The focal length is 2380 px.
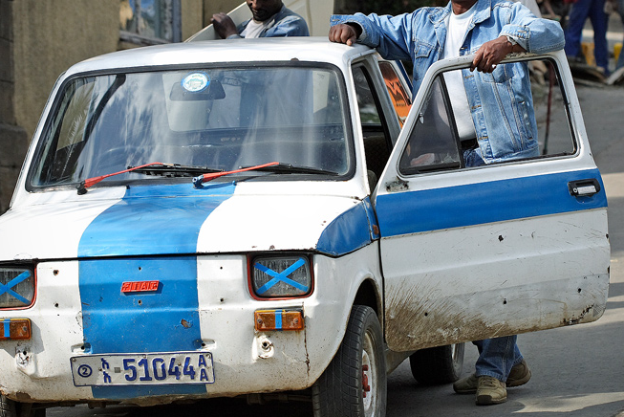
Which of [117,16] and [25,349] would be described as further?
[117,16]

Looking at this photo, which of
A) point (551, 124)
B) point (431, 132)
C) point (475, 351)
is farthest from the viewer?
point (551, 124)

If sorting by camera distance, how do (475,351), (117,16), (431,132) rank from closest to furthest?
(431,132), (475,351), (117,16)

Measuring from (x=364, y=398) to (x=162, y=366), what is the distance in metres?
1.07

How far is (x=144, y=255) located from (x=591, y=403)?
9.25 feet

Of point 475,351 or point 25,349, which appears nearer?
point 25,349

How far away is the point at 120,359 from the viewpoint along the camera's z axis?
8.63 metres

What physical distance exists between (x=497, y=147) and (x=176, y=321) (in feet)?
9.23

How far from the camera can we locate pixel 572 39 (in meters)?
41.9

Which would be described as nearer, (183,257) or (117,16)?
(183,257)

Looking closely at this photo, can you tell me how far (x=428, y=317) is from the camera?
9.91 meters

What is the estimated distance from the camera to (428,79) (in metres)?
10.1

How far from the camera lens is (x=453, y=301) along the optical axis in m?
9.96

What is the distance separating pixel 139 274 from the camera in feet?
28.3

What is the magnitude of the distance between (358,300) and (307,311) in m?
1.05

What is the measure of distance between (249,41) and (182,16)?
1791cm

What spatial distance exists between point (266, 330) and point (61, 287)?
0.78 m

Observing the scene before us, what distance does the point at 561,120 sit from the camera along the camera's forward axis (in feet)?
112

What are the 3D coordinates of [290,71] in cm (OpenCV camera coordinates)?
(-9, -61, 1065)

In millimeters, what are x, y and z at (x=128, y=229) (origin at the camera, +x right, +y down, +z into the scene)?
(-681, 76, 8848)

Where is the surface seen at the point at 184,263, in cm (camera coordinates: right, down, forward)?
(-46, 20, 859)

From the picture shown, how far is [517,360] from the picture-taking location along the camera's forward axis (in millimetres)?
11420

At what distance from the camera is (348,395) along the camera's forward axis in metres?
8.85
